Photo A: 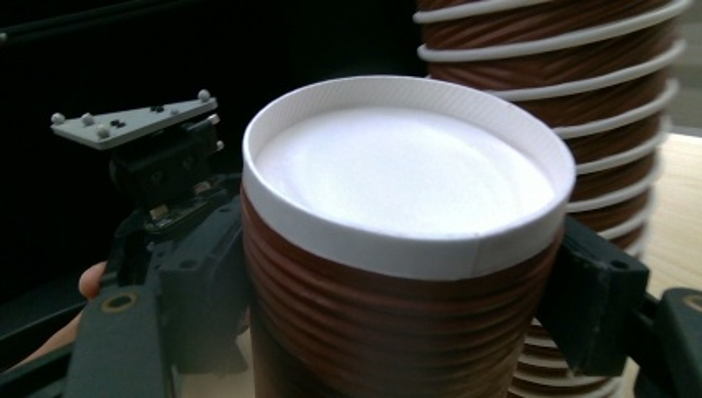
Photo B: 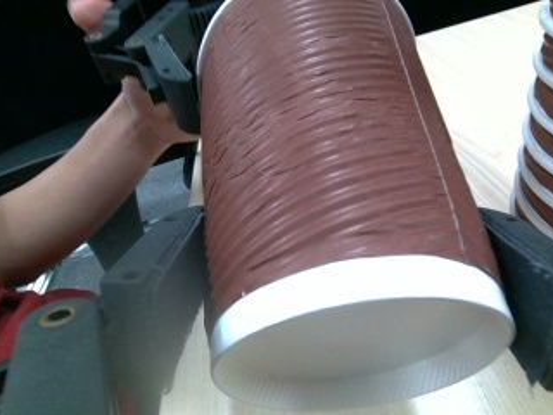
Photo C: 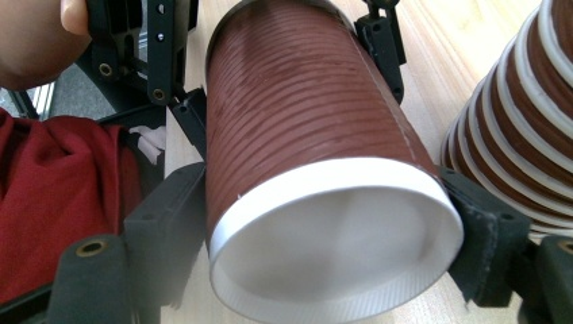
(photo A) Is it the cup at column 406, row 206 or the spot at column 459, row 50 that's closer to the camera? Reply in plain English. When the cup at column 406, row 206 and the spot at column 459, row 50 are compared by distance to the camera, the closer is the cup at column 406, row 206.
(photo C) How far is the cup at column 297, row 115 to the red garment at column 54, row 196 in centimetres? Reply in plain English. Going straight from the cup at column 297, row 115 to the red garment at column 54, row 196 covers 23.1 centimeters.
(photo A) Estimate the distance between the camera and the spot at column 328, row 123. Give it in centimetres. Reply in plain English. The distance from the camera to the spot at column 328, row 123 is 8.9 centimeters.
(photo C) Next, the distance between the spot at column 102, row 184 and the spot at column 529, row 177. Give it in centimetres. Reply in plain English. As the crow flies, the spot at column 102, row 184 to the spot at column 529, row 177 is 29.1 centimeters.
